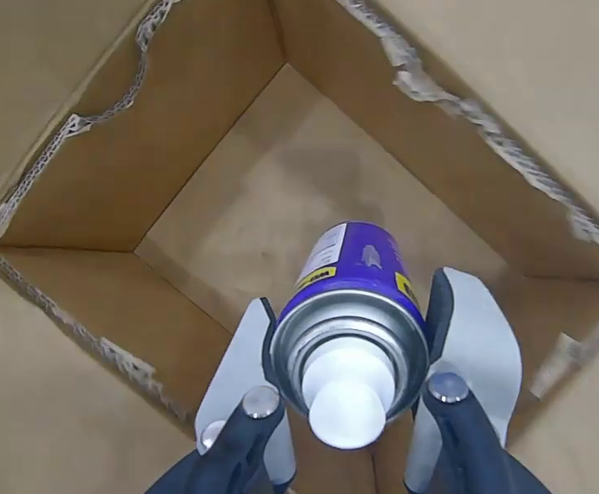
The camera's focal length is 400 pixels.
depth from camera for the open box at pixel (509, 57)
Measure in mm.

Approx. 197 millimeters

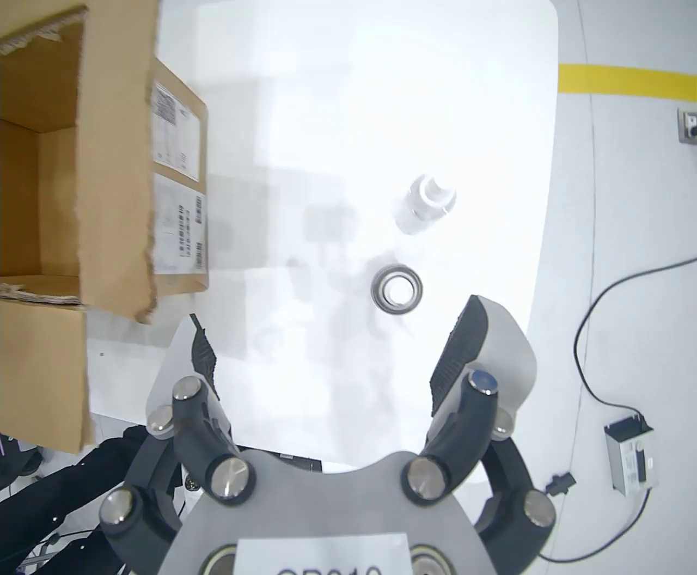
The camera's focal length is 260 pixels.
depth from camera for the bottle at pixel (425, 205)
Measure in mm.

Approx. 202 millimeters

